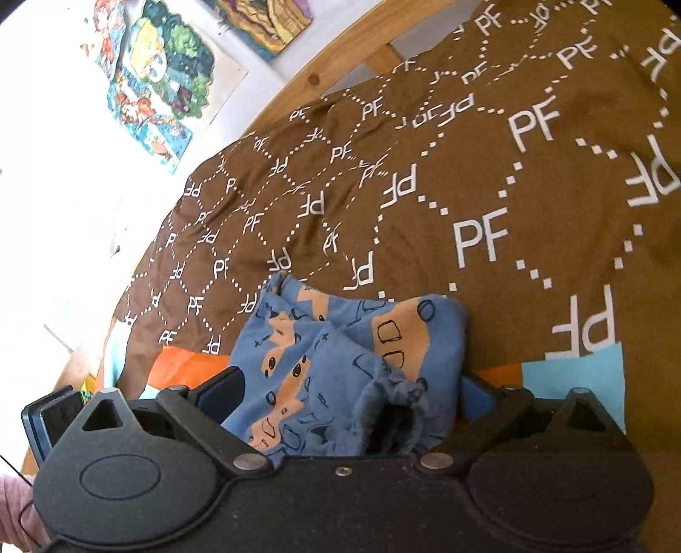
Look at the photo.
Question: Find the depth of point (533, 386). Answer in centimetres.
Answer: about 10.8 centimetres

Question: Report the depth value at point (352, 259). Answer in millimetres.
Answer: about 235 millimetres

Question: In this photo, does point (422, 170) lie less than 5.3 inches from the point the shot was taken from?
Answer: no

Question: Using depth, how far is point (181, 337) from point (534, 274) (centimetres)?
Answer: about 43.1 centimetres

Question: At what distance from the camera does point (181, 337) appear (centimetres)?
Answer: about 40.7 centimetres

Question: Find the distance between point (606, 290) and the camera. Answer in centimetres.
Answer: about 9.5 centimetres

